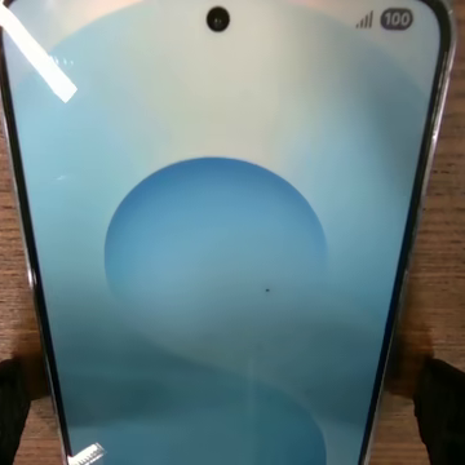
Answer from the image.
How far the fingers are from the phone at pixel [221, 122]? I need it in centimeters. Looks like 5.8 cm.
